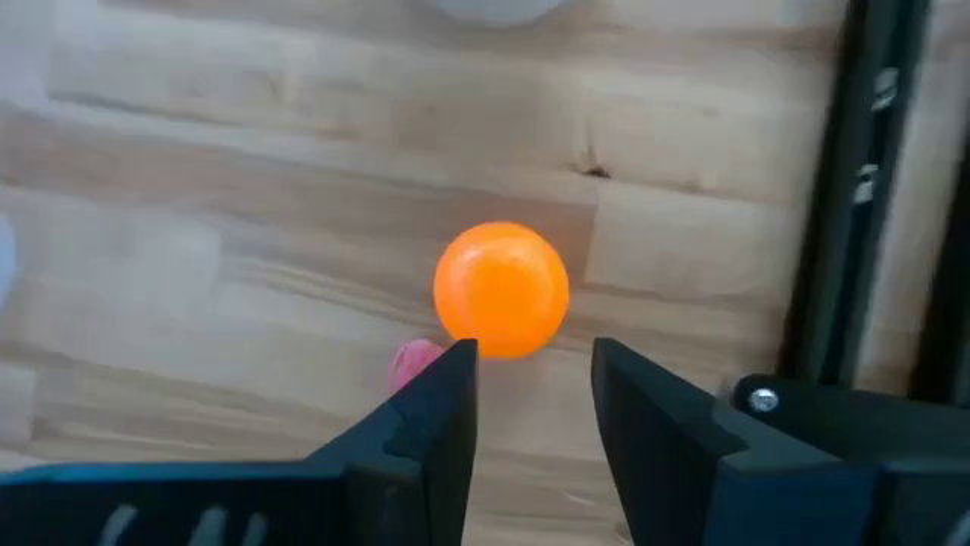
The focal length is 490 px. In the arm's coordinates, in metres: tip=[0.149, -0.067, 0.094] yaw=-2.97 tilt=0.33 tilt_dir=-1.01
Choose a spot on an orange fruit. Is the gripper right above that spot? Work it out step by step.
Orange fruit: pixel (503, 288)
Where the gripper would land: (548, 318)
Gap right in the picture: about -0.015 m
Gap up in the picture: about 0.011 m
Picture right, in the arm's axes = (cos(yaw), sin(yaw)) = (cos(-2.97), sin(-2.97)) = (-0.985, -0.171)
Picture up, in the arm's axes = (-sin(yaw), cos(yaw)) = (0.171, -0.985)
Move = gap right * picture right + gap up * picture up = -0.015 * (-0.985, -0.171) + 0.011 * (0.171, -0.985) = (0.017, -0.008) m
Target = tip + move = (0.149, -0.067) + (0.017, -0.008) = (0.166, -0.075) m
Distance to move = sqrt(0.017^2 + (-0.008)^2) = 0.019 m
Lined up (within 0.02 m)? 0.019 < 0.02, so yes
